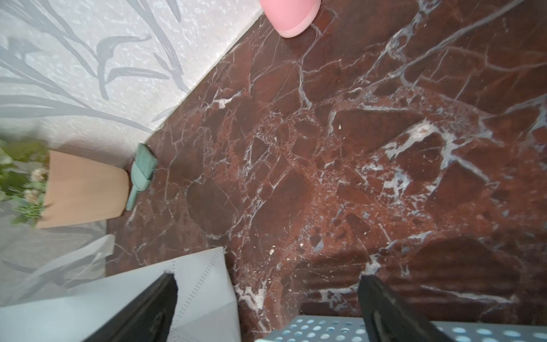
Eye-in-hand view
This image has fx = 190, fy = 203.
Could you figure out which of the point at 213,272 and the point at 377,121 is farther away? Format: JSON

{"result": "point at 213,272"}

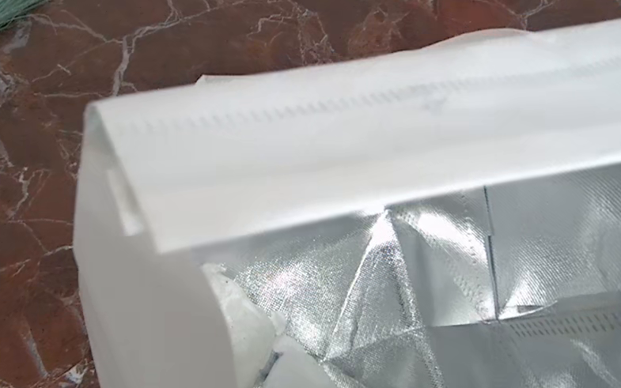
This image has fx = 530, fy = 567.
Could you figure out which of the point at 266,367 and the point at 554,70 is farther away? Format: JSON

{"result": "point at 266,367"}

